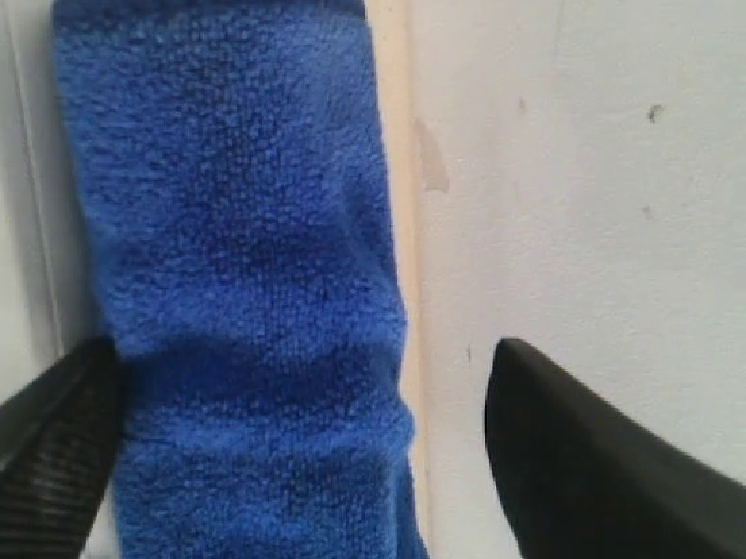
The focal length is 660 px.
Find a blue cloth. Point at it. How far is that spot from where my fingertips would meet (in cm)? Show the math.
Where the fingertips would meet: pixel (308, 384), depth ≈ 12.0 cm
Blue cloth: pixel (234, 208), depth ≈ 10.8 cm
Ahead = object depth − fingertip depth = 10.8 − 12.0 = -1.2 cm
Right of the fingertips ≈ -1.2 cm
Down from the fingertips ≈ -3.2 cm
Distance = √(ahead² + right² + down²) = √((-1.2)² + (-1.2)² + (-3.2)²) = 3.6 cm
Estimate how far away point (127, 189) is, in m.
0.106
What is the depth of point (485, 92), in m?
0.176
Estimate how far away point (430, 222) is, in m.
0.196
